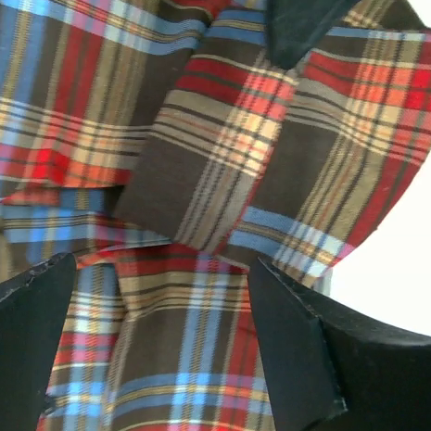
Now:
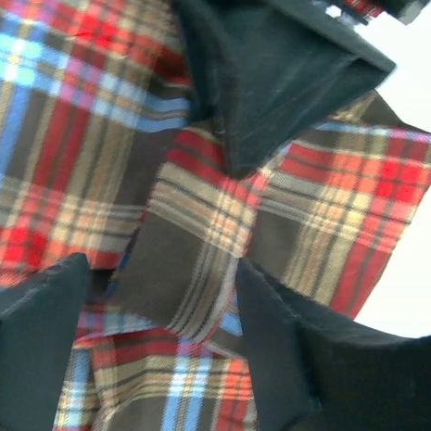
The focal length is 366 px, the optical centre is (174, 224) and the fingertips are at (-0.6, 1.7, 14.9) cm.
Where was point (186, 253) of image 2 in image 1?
[189, 172]
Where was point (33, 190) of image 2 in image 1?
[55, 115]
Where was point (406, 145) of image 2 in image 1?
out of view
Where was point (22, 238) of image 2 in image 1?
[47, 159]
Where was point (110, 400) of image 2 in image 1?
[134, 304]
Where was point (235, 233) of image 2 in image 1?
[250, 148]
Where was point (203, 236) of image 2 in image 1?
[209, 155]
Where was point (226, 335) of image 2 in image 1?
[236, 249]
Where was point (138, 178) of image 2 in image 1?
[150, 100]
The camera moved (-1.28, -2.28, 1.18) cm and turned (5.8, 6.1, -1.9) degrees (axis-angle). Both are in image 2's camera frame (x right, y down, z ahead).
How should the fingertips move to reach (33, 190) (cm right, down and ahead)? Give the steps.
Same point in image 1: (55, 115)
Lens distortion: small
With the camera's turn undone = (55, 115) rotated by (-5.8, -6.1, 1.9) degrees = (17, 146)
Parallax in y = 146 - 190 = -44 px
Pixels from centre = 146 - 224 = -78 px
Depth = (focal length × move down - pixels from centre × move ahead) / parallax = (366 × (-2.28) - (-78) × 1.18) / (-44) = (-834.48 - (-92.04)) / (-44) = -742.44 / (-44) = 16.9 cm
Right of the camera = (x - centre x) × depth / focal length = (33 - 174) × 16.9 / 366 = -6.5 cm
Down from the camera = (y - centre y) × depth / focal length = (190 - 224) × 16.9 / 366 = -1.6 cm
Offset = (right, down, depth) - fingertips = (-6.5, -1.6, 16.9) - (-0.6, 1.7, 14.9) = (-5.9, -3.3, 2.0) cm
If I closed now, would that point be between the fingertips? no
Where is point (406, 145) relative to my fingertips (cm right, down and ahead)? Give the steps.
Same point in image 1: out of view, so can't triangulate
Estimated depth ≈ 16.3 cm
Right of the camera ≈ 10.5 cm
Down from the camera ≈ -3.6 cm
Offset = (right, down, depth) - fingertips = (10.5, -3.6, 16.3) - (-0.6, 1.7, 14.9) = (11.1, -5.3, 1.4) cm
If I closed now, would that point be between the fingertips? no
